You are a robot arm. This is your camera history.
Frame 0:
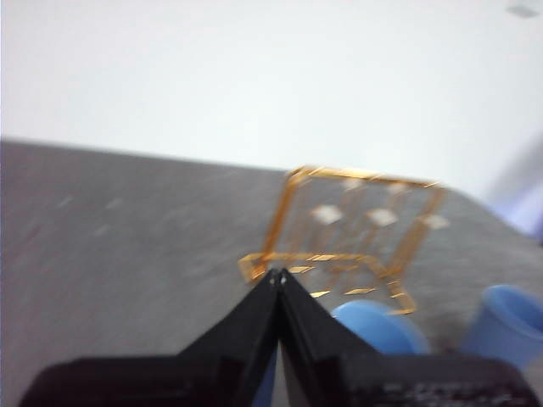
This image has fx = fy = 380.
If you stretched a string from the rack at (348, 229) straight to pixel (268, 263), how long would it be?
21.2 cm
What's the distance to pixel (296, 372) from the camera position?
9.2 cm
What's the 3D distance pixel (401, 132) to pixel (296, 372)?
93.9 cm
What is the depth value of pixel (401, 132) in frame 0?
95.5 cm
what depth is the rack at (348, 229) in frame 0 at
68.3 cm
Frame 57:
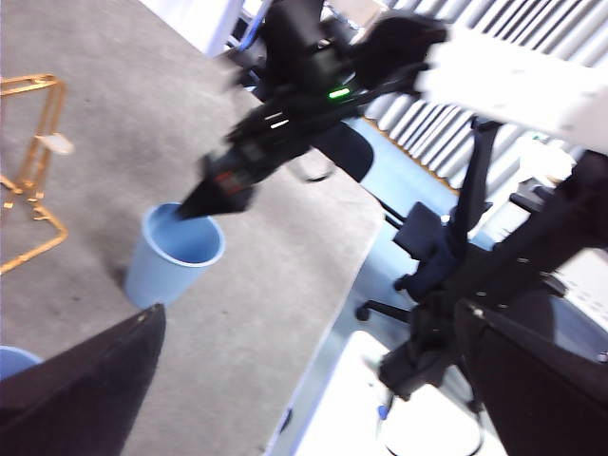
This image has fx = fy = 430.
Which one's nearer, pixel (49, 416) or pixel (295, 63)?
pixel (49, 416)
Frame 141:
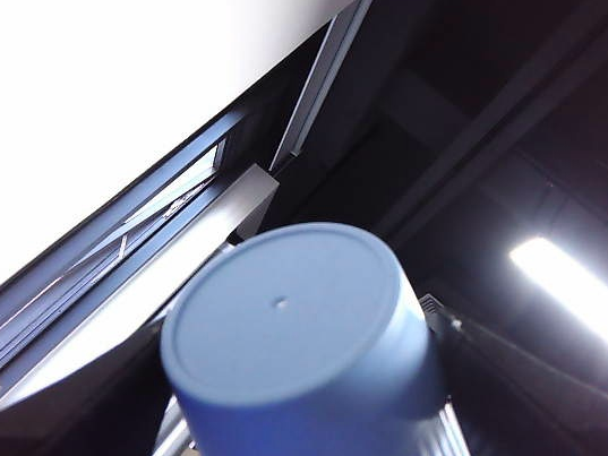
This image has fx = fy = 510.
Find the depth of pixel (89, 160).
112.1 cm
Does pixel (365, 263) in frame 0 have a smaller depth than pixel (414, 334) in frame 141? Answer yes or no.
no
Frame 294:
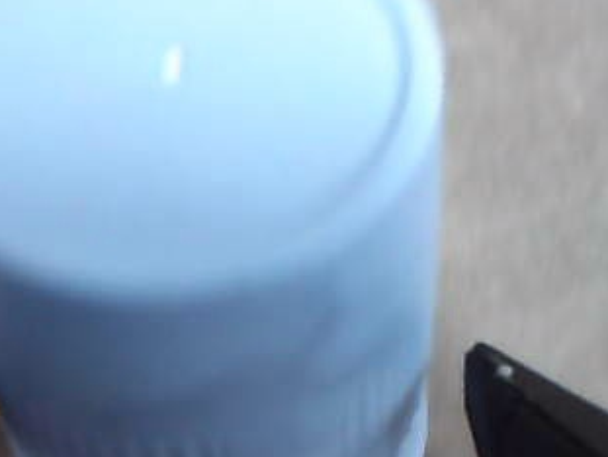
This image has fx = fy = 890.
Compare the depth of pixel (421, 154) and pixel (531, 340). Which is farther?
pixel (531, 340)
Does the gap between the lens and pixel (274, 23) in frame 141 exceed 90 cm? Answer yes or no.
yes
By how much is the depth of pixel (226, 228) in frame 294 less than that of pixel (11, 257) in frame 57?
35.5 cm
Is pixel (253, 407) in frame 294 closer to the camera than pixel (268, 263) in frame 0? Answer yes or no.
yes
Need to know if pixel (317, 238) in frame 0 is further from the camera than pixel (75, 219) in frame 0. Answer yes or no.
yes
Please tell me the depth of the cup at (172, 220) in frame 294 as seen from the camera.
8.3 cm
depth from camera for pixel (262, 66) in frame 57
39.2 cm
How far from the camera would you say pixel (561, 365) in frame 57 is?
9.0 cm
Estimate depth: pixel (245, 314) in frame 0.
9.7 cm
